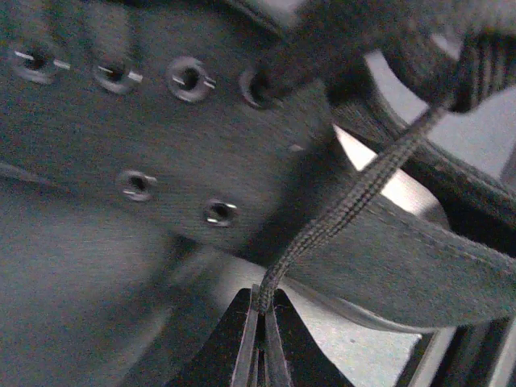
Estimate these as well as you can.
Of the point at (96,233) and the point at (29,77), is the latter farther from the camera?
a. No
b. Yes
a
Compute the depth of the point at (51,154) in camera coordinates.
a. 72 millimeters
b. 40 millimeters
a
Judge whether the point at (388,112) lies more than 50 millimeters away from the camera.
a. No
b. Yes
b
I want to know how far the point at (400,293) is from the camera.
a. 84 millimeters
b. 53 millimeters
c. 34 millimeters
a
Work out how far the point at (141,237) is from the camera's viewpoint.
a. 163 millimeters
b. 108 millimeters
c. 48 millimeters
d. 72 millimeters
b
Is it more than 200 millimeters from the camera to the point at (22,219)?
a. No
b. Yes
a
